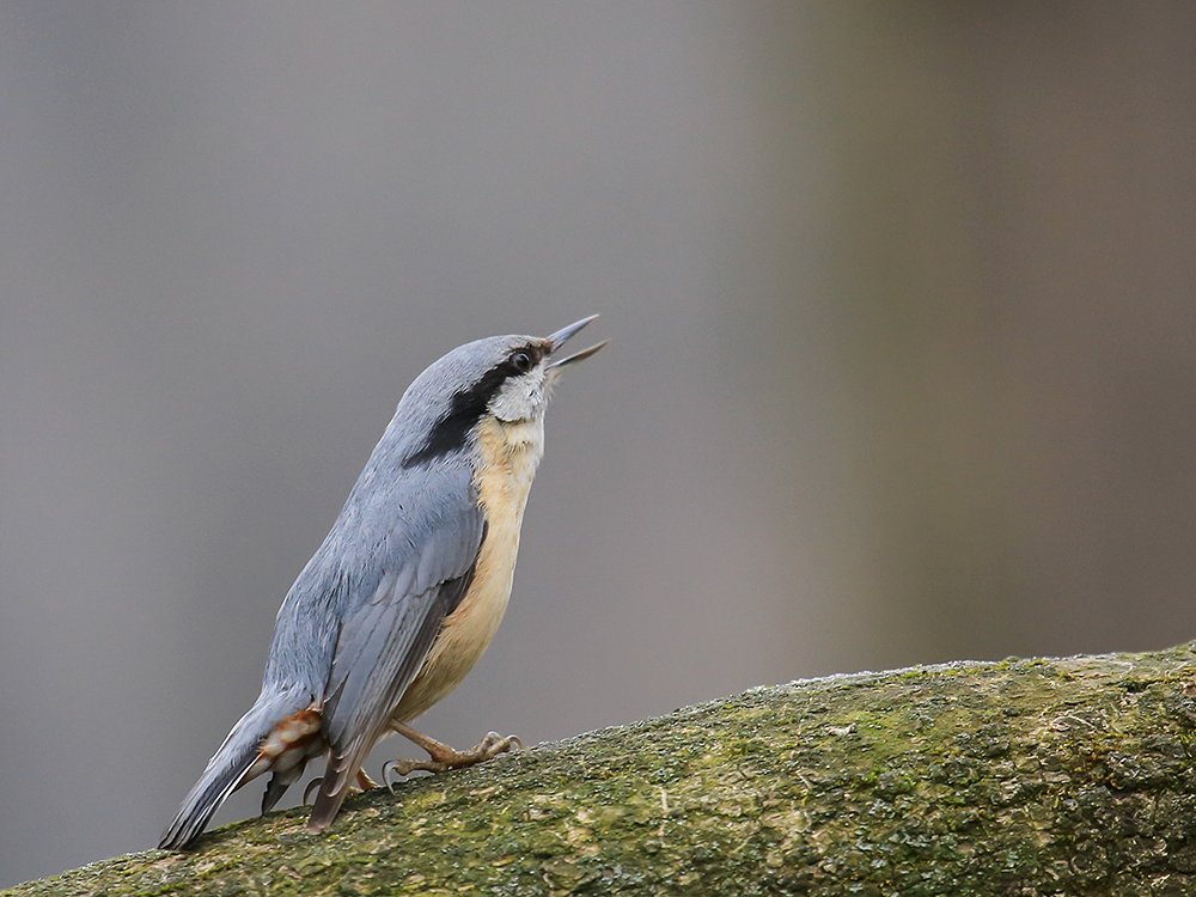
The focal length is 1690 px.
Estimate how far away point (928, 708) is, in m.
0.296
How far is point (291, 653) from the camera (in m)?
0.318
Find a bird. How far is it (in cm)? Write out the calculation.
Position in the image: (400, 584)
Edge pixels: (177, 849), (593, 315)
Size in the image = sqrt((593 - 177)^2 + (849 - 315)^2) = 677 px
Physical size: about 13.0 cm
Distance from the camera = focal length * physical size / size in the image = 1690 * 13.0 / 677 = 32.5 cm
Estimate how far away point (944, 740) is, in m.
0.289
